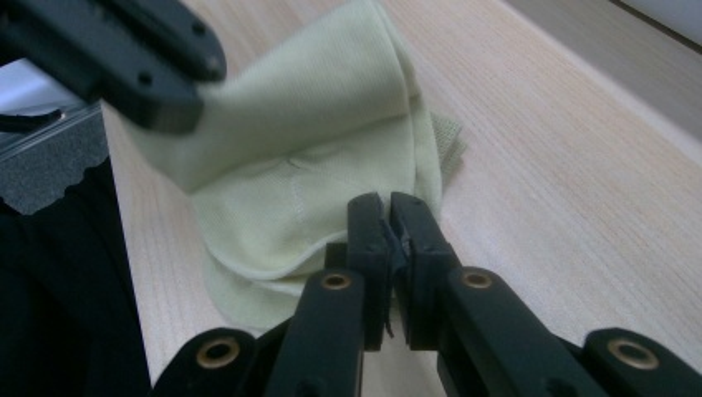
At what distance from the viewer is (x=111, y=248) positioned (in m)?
0.237

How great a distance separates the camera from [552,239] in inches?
4.51

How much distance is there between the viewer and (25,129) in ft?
3.722

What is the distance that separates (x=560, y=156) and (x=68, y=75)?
0.469 ft

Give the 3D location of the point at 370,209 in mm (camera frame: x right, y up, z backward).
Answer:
(5, -3, -90)

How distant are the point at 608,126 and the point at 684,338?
72mm

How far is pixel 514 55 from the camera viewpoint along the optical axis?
5.97 inches

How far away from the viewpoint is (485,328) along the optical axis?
54 millimetres

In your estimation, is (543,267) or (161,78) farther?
(543,267)

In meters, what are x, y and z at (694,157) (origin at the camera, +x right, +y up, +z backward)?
(0.114, 0.013, -0.119)

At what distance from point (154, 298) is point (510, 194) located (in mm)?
130

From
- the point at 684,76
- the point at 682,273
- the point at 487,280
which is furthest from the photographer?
the point at 684,76

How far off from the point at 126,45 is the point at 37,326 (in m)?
0.226

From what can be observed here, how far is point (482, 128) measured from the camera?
0.138m

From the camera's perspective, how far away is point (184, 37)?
0.270ft

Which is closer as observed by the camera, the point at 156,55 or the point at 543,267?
the point at 156,55

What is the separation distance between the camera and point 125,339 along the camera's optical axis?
0.212 metres

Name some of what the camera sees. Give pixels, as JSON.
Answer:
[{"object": "cloth", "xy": [315, 156]}]
